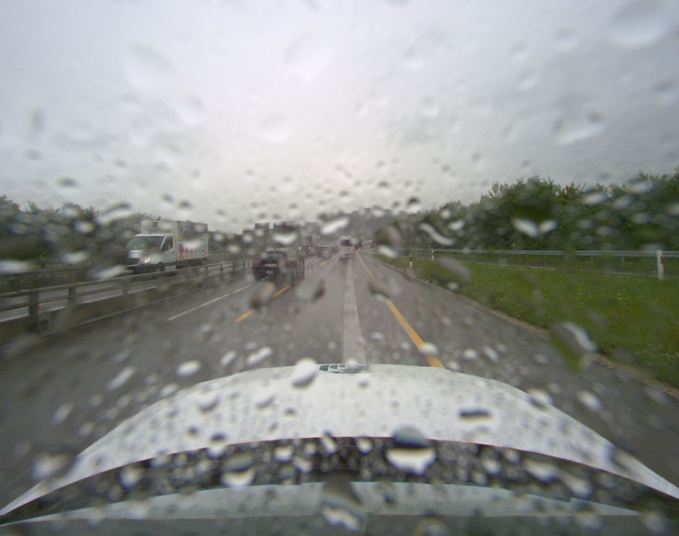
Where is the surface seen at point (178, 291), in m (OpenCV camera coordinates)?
(-4.83, 0.67, 9.71)

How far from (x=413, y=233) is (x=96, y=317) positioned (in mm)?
61797

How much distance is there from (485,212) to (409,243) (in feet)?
107

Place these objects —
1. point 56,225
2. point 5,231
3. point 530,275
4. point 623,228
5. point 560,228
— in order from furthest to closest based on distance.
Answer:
point 56,225 → point 5,231 → point 560,228 → point 623,228 → point 530,275

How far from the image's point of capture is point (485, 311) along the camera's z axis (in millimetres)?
7209

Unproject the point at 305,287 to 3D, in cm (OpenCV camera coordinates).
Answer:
(-134, 75, 1283)

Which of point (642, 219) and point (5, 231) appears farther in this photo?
point (5, 231)

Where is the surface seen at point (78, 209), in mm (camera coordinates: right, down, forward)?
(-37505, -8360, 45670)

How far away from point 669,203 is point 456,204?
4652cm

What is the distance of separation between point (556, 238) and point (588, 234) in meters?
3.32

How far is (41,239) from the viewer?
3924cm

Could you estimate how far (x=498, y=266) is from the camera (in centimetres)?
1828

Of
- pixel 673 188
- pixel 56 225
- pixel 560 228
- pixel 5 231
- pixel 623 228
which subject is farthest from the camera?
pixel 56 225

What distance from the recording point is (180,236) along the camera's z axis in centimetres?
1787

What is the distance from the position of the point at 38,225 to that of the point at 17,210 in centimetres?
293

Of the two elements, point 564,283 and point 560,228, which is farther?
point 560,228

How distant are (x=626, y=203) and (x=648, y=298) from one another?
793 inches

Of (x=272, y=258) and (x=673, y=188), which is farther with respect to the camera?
(x=673, y=188)

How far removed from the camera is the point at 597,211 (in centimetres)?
2427

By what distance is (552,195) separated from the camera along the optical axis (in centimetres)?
2881

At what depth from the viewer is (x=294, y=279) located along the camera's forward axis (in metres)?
13.0

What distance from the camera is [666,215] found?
19473mm

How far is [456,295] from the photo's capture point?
379 inches
